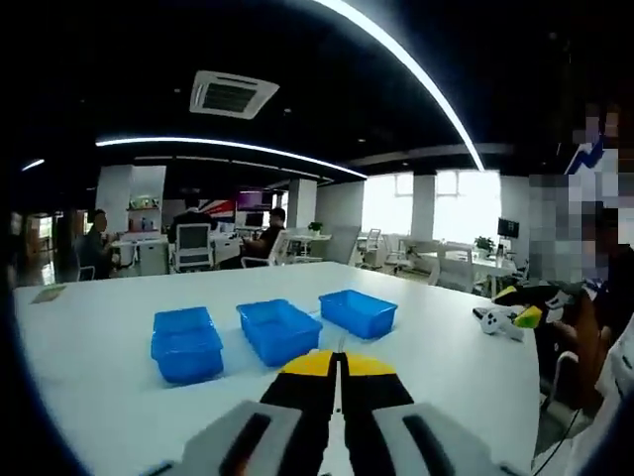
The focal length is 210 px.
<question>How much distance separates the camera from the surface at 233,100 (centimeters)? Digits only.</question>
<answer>177.2</answer>
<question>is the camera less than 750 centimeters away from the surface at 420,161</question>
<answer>yes</answer>
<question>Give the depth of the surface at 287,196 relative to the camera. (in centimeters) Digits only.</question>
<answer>504.2</answer>
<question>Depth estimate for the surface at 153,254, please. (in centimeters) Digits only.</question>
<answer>213.0</answer>
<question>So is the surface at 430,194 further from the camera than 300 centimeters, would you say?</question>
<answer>yes</answer>
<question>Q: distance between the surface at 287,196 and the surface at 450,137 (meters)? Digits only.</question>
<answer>3.931</answer>
